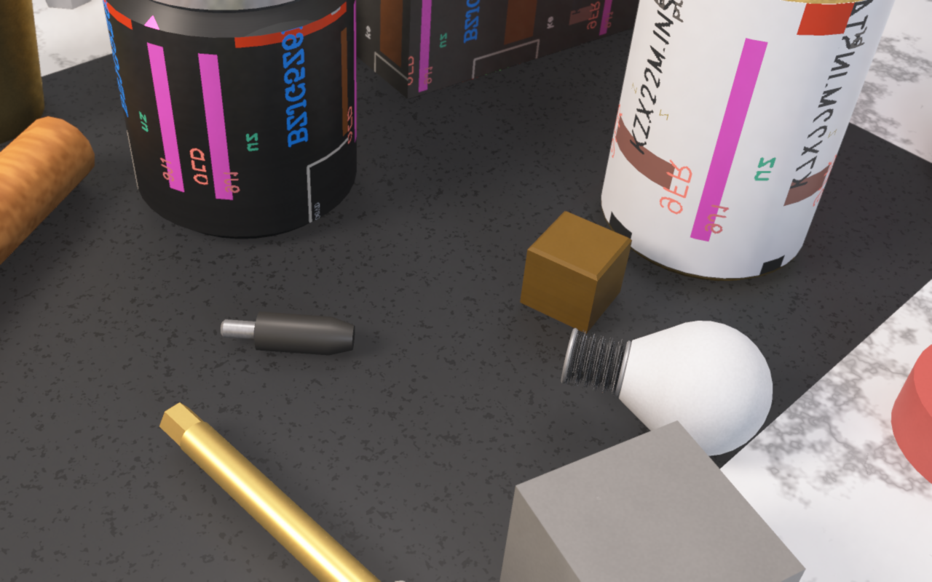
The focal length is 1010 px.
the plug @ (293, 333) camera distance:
30 centimeters
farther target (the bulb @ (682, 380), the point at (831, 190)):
The point at (831, 190)
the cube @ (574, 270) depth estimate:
31 centimeters
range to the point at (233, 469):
26 centimeters
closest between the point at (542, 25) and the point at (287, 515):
The point at (287, 515)
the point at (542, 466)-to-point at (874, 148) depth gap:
13 centimeters
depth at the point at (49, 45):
43 centimeters
